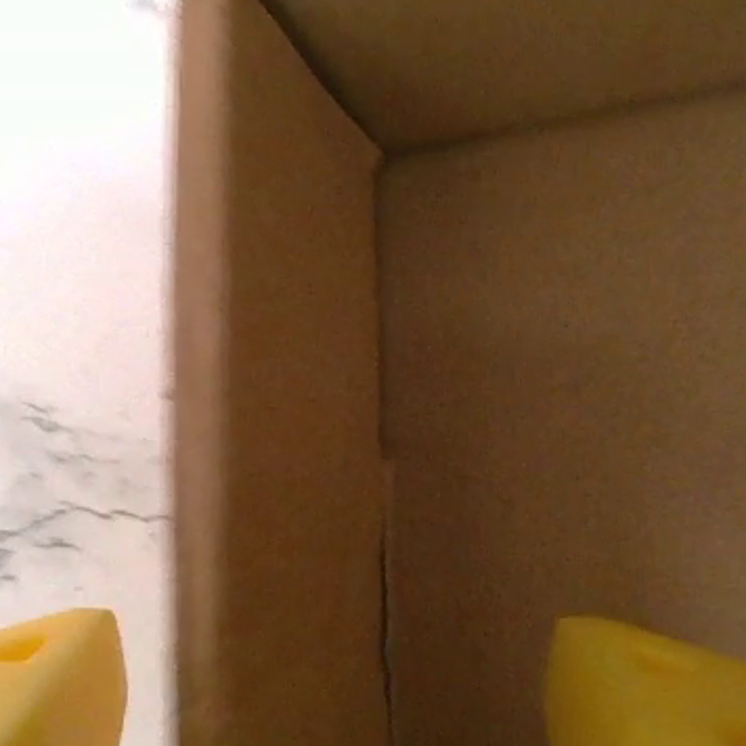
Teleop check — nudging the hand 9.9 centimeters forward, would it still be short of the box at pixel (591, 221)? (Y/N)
N.

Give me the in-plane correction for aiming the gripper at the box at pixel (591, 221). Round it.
Right: 4 centimeters / up: 4 centimeters.

